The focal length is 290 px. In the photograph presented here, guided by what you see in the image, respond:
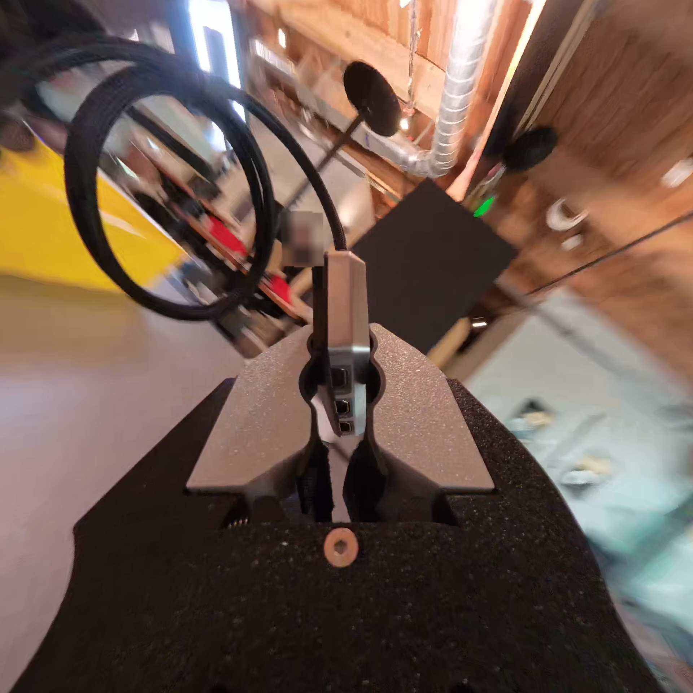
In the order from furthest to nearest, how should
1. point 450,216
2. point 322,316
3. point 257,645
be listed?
point 450,216 → point 322,316 → point 257,645

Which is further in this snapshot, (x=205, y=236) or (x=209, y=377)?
(x=205, y=236)

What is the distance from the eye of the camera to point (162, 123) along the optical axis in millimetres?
154

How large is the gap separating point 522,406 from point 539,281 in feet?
6.681

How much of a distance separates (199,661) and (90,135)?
0.445ft

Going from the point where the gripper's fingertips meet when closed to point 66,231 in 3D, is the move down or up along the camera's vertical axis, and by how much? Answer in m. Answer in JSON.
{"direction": "up", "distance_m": 0.113}

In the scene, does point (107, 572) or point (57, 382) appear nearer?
point (107, 572)

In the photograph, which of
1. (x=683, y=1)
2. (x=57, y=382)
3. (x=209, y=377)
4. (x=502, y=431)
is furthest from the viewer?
(x=683, y=1)

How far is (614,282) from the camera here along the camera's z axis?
11.830 feet

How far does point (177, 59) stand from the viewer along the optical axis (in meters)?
0.098

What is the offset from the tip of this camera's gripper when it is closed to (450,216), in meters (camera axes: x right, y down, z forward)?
(0.243, -0.294, 0.532)

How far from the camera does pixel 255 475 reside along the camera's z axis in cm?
6.5

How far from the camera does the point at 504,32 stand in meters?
2.288

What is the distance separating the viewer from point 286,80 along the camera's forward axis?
12.049 ft

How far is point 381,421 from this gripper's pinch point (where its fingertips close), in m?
0.072

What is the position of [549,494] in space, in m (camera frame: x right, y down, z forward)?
(0.044, 0.032, 0.063)

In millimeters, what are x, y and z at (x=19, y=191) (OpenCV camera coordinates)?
(-282, -134, 251)

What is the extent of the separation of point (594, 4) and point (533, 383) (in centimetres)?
403.2

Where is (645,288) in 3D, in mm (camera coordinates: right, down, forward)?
(3439, -670, 3344)

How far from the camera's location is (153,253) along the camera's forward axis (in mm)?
417

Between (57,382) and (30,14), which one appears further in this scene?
(57,382)

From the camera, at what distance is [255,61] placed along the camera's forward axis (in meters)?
3.922

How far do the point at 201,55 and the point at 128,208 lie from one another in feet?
2.082

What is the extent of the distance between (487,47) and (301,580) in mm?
2745

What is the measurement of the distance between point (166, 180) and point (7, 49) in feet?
8.917

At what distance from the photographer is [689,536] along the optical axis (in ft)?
11.954

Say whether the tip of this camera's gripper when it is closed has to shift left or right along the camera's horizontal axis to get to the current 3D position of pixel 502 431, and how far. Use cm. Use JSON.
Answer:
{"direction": "right", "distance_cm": 4.3}
